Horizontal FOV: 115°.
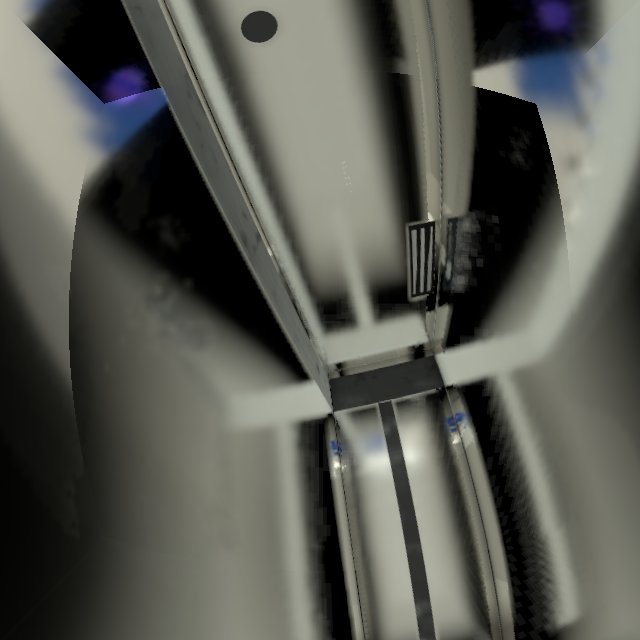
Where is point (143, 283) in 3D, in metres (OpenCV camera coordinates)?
(-0.053, -0.011, 0.086)

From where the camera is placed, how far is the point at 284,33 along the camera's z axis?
137 mm

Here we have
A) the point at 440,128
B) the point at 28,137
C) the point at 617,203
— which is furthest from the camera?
the point at 440,128

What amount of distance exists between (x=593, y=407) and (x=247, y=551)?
15.6 cm

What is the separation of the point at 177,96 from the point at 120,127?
0.221 ft

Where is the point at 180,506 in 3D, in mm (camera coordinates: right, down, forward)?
(-40, 53, 74)

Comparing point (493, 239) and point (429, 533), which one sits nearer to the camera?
point (493, 239)

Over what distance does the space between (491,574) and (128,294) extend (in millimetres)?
414

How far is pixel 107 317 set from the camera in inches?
2.65

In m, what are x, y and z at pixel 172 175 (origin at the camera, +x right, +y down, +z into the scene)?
(-0.061, -0.060, 0.114)

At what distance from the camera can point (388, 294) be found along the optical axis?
335 millimetres

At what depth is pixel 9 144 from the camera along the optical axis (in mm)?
37

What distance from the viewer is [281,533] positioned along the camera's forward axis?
136 mm

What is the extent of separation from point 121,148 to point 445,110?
19.8 cm

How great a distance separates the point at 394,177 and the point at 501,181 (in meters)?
0.101

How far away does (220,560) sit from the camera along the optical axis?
8.1cm

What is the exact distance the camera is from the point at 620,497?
0.247 ft

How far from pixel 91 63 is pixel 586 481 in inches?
10.26

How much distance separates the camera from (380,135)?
0.653ft

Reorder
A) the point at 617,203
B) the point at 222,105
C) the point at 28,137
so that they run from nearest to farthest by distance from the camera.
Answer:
1. the point at 28,137
2. the point at 617,203
3. the point at 222,105

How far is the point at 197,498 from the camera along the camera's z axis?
0.083m

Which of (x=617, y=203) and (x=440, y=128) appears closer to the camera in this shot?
(x=617, y=203)

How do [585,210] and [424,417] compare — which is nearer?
[585,210]
